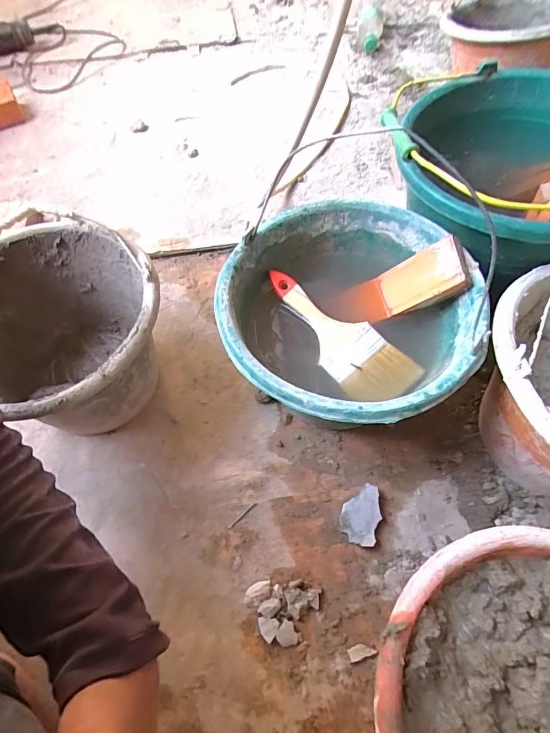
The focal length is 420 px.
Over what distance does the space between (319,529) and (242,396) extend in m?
0.19

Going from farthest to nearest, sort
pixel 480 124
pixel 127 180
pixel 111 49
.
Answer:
pixel 111 49
pixel 127 180
pixel 480 124

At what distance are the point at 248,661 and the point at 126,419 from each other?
30.0 centimetres

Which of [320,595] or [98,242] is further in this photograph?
[98,242]

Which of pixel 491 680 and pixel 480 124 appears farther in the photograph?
pixel 480 124

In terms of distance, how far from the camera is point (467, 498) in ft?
1.56

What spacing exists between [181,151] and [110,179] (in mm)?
148

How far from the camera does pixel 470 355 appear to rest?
380 mm

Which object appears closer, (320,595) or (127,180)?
(320,595)

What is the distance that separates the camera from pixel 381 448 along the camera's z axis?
519 mm

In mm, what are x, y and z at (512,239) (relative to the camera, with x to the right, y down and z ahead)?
(230, -123, 406)

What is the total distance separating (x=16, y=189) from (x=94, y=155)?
164mm

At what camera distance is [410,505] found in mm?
483

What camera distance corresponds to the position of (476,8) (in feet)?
2.67

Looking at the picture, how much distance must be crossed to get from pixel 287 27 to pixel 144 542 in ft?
4.32

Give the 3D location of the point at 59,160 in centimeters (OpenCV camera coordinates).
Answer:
(-42.7, -40.9, 83.1)

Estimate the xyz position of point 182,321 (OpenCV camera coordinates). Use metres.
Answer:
(-0.140, -0.068, 0.633)

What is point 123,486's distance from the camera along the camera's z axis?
20.02 inches

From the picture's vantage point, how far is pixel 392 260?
20.23 inches

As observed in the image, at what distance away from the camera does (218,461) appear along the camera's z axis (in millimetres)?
519

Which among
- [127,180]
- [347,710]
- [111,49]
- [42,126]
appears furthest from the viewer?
[111,49]

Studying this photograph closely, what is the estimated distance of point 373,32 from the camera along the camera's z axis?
105.6 cm

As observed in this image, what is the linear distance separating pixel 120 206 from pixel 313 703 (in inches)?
31.66
